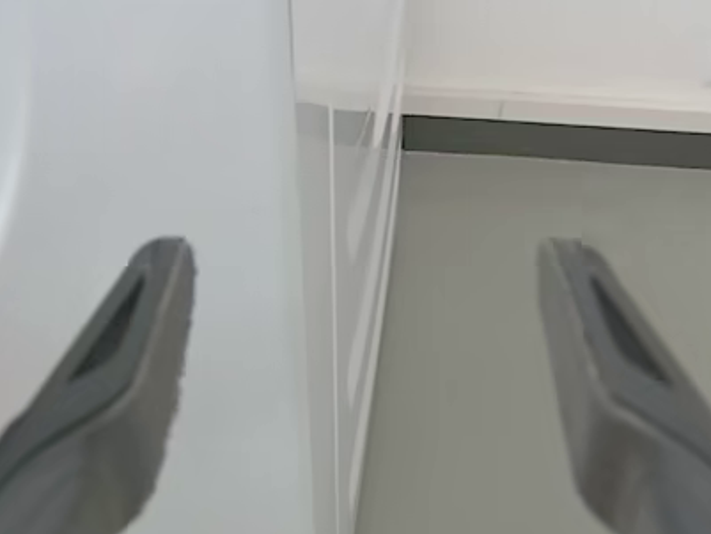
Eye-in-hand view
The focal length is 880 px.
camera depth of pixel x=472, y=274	79.9 centimeters
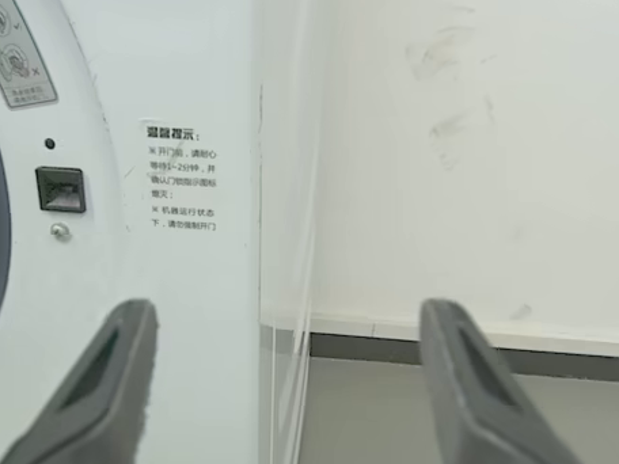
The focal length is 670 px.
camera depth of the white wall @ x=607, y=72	84.8 centimeters
